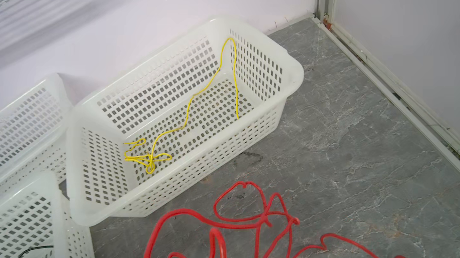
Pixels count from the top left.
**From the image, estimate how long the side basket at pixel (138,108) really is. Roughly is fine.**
Roughly 35cm

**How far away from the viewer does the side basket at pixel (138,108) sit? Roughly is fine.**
Roughly 45cm

